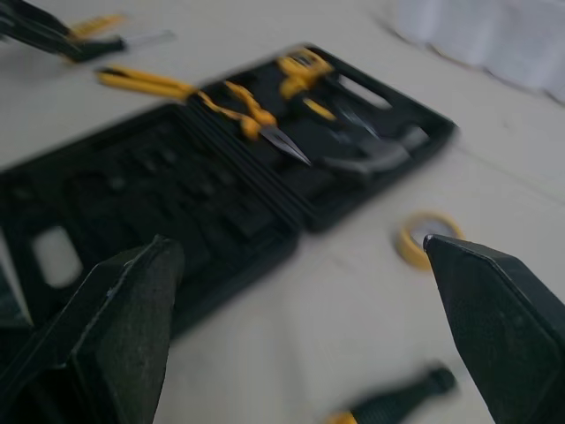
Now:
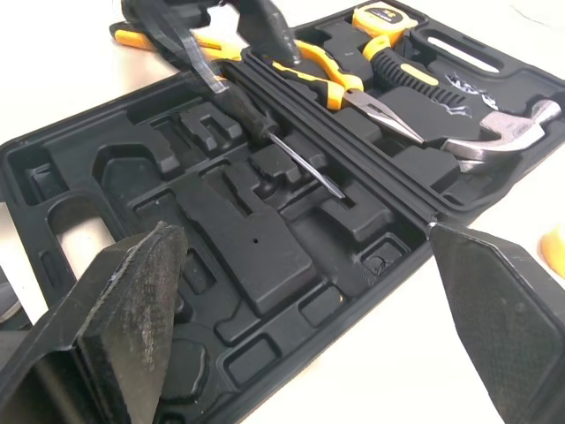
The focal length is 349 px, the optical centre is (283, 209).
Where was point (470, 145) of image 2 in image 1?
[345, 163]
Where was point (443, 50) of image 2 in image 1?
[344, 89]
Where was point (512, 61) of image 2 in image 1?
[397, 96]
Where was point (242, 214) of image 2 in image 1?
[167, 219]
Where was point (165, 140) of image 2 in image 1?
[117, 166]
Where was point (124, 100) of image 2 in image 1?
[89, 136]
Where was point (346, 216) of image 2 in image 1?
[241, 220]
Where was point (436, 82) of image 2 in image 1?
[331, 115]
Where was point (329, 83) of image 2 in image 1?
[245, 119]
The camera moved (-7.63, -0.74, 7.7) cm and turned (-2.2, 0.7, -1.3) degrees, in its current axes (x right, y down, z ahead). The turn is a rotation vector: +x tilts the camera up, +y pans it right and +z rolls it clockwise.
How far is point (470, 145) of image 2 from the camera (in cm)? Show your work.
Match in image 1: (345, 163)
Lens distortion: small
With the camera's turn undone = (345, 163) rotated by (2.2, -0.7, 1.3) degrees = (342, 151)
Disparity in x = 342 − 470 = -128 px
Pixels from centre = 342 − 283 = 59 px
Depth = (focal length × move right − pixels from centre × move ahead) / disparity = (349 × (-7.63) − 59 × 7.7) / (-128) = (-2662.87 − 454.3) / (-128) = -3117.17 / (-128) = 24.4 cm
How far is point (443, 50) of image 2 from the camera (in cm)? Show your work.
Match in image 1: (344, 89)
Lens distortion: small
With the camera's turn undone = (344, 89) rotated by (2.2, -0.7, 1.3) degrees = (343, 75)
Disparity in x = 343 − 443 = -100 px
Pixels from centre = 343 − 283 = 60 px
Depth = (focal length × move right − pixels from centre × move ahead) / disparity = (349 × (-7.63) − 60 × 7.7) / (-100) = (-2662.87 − 462) / (-100) = -3124.87 / (-100) = 31.2 cm
